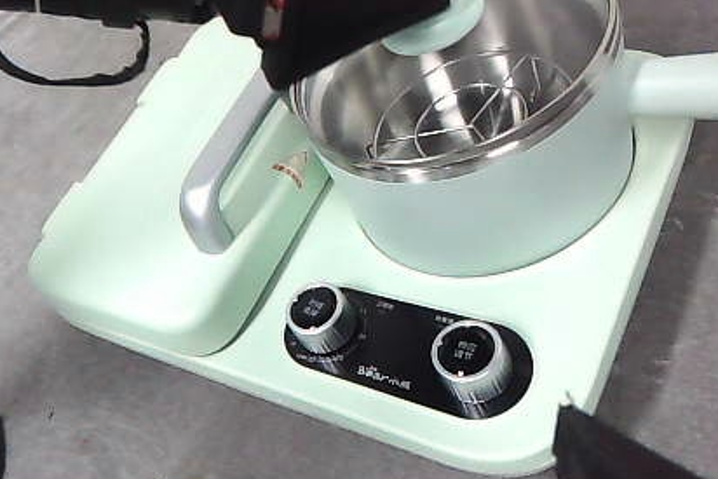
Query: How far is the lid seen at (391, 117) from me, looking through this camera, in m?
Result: 0.397 m
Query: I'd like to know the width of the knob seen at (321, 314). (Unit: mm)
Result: 36 mm
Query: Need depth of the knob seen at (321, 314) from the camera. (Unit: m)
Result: 0.407 m
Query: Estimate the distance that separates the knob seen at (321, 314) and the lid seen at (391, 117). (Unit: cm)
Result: 10.7 cm
